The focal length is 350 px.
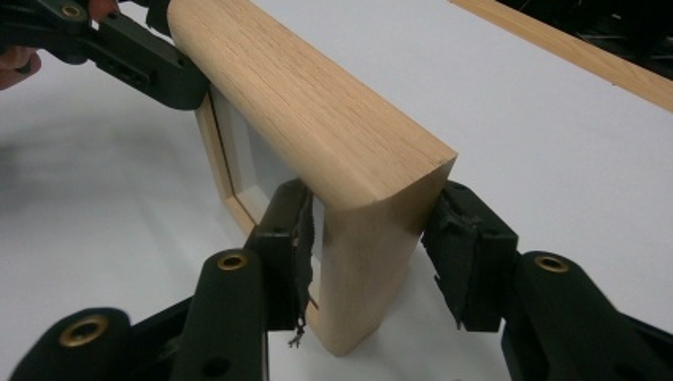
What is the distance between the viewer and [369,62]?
326mm

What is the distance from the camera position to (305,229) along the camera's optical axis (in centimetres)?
8.1

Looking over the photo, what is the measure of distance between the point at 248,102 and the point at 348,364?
0.131 meters

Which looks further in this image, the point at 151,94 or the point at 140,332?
the point at 151,94

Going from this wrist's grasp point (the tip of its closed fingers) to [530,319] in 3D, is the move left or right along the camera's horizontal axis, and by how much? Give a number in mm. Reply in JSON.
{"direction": "right", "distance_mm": 26}

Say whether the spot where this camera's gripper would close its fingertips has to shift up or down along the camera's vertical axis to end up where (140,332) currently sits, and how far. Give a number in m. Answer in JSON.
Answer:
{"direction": "down", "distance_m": 0.019}

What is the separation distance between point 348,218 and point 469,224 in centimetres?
2.8

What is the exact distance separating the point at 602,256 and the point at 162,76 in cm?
24.4

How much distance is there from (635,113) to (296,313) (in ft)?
1.133

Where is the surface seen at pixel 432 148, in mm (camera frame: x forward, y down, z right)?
(81, -10, 23)

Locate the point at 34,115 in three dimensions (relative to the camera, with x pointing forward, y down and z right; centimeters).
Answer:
(26.8, -5.9, -23.6)

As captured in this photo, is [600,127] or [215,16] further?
[600,127]

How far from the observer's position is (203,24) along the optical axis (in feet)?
0.368

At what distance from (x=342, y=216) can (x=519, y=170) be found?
0.697 ft

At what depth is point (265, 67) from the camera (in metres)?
0.096

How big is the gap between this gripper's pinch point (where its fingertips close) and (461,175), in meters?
0.150

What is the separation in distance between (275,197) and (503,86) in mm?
292

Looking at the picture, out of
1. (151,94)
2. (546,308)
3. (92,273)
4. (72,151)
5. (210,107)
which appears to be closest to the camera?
(546,308)

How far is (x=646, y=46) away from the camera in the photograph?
1.403m

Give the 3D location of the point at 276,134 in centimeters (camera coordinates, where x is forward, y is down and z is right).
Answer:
(8.6, -1.4, -1.5)

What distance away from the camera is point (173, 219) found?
21.1 centimetres

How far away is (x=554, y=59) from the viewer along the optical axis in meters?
0.337

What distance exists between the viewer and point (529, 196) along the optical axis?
0.751ft

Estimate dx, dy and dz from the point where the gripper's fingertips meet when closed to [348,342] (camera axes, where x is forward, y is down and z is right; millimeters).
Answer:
(34, 58, -4)

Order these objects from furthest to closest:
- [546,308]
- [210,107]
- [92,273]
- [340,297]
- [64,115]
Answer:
1. [64,115]
2. [92,273]
3. [210,107]
4. [340,297]
5. [546,308]

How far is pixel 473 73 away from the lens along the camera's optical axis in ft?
1.042
